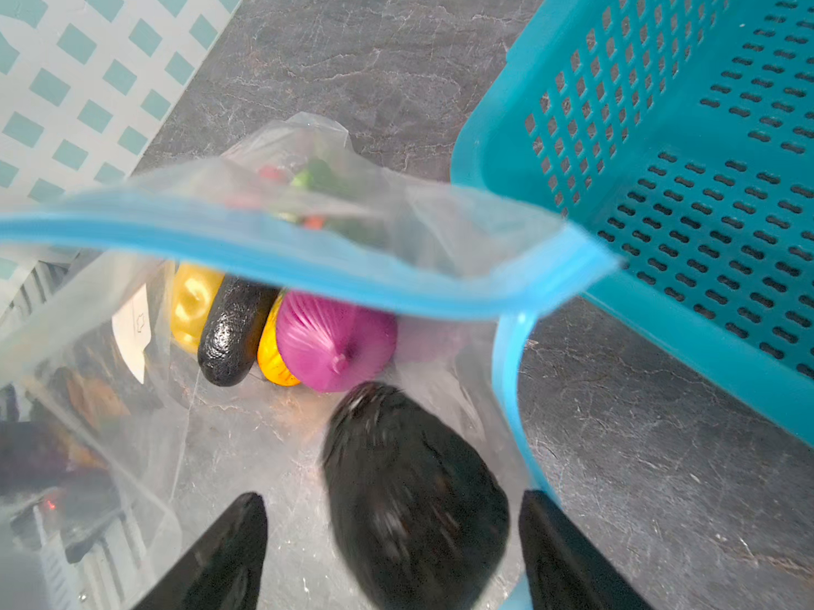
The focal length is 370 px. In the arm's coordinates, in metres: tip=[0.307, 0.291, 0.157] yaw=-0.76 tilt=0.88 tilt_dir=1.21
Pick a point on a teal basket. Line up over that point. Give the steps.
Teal basket: at (716, 123)
Where the gripper would land: (490, 473)
Error right in the picture ~ 0.142 m
Error up in the picture ~ 0.177 m
Picture right, in the arm's axes = (cos(yaw), sin(yaw)) = (cos(-0.76), sin(-0.76)) = (0.725, -0.689)
Picture up, in the arm's axes = (-sin(yaw), cos(yaw)) = (0.689, 0.725)
Move = error right * picture right + error up * picture up = 0.142 * (0.725, -0.689) + 0.177 * (0.689, 0.725) = (0.225, 0.030) m
New position = tip + move = (0.307, 0.291) + (0.225, 0.030) = (0.532, 0.321) m
Length of the move = sqrt(0.225**2 + 0.030**2) = 0.227 m
Lined up before moving (within 0.02 m)? 0.227 >= 0.02, so no
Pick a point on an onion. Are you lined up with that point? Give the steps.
Onion: at (337, 339)
Where the gripper would land: (490, 473)
Error right in the picture ~ -0.068 m
Error up in the picture ~ 0.069 m
Picture right, in the arm's axes = (cos(yaw), sin(yaw)) = (cos(-0.76), sin(-0.76)) = (0.725, -0.689)
Picture up, in the arm's axes = (-sin(yaw), cos(yaw)) = (0.689, 0.725)
Move = error right * picture right + error up * picture up = -0.068 * (0.725, -0.689) + 0.069 * (0.689, 0.725) = (-0.002, 0.097) m
New position = tip + move = (0.307, 0.291) + (-0.002, 0.097) = (0.305, 0.388) m
Length of the move = sqrt((-0.002)**2 + 0.097**2) = 0.097 m
Lined up (within 0.02 m)? 0.097 >= 0.02, so no
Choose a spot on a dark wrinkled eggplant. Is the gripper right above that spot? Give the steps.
Dark wrinkled eggplant: at (226, 355)
Where the gripper would land: (490, 473)
Error right in the picture ~ -0.168 m
Error up in the picture ~ 0.071 m
Picture right, in the arm's axes = (cos(yaw), sin(yaw)) = (cos(-0.76), sin(-0.76)) = (0.725, -0.689)
Picture up, in the arm's axes = (-sin(yaw), cos(yaw)) = (0.689, 0.725)
Move = error right * picture right + error up * picture up = -0.168 * (0.725, -0.689) + 0.071 * (0.689, 0.725) = (-0.073, 0.167) m
New position = tip + move = (0.307, 0.291) + (-0.073, 0.167) = (0.234, 0.458) m
Length of the move = sqrt((-0.073)**2 + 0.167**2) = 0.182 m
Lined up (within 0.02 m)? 0.182 >= 0.02, so no
